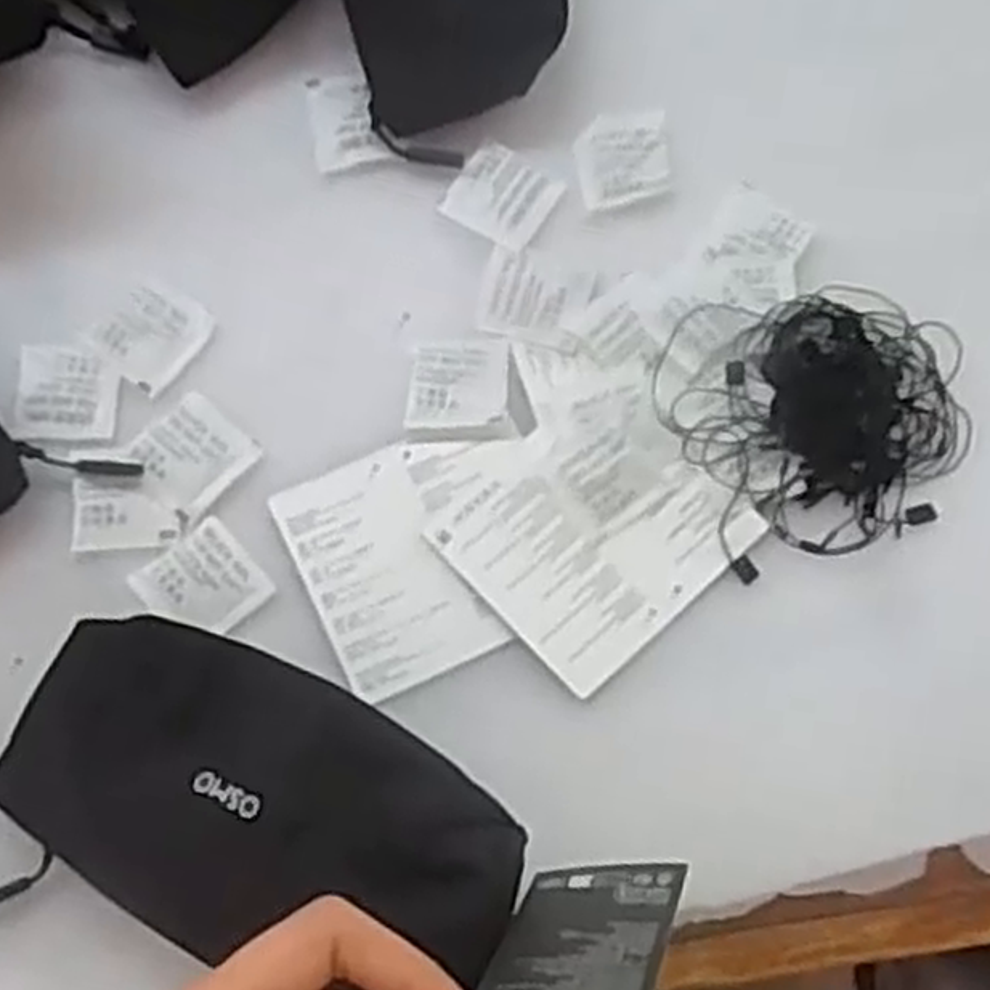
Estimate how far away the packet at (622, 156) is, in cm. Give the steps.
Opposite edges: (622, 114), (622, 211)
Actual size ≈ 3.9 cm
Size in the image = 211 - 114 = 97 px
Focal length ≈ 1280 px
Distance = focal length · actual size / size in the image = 1280 · 3.9 / 97 = 51.5 cm
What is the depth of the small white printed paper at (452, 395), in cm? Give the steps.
Opposite edges: (407, 390), (509, 390)
Actual size ≈ 4.0 cm
Size in the image = 509 - 407 = 102 px
Distance = focal length · actual size / size in the image = 1280 · 4.0 / 102 = 50.2 cm
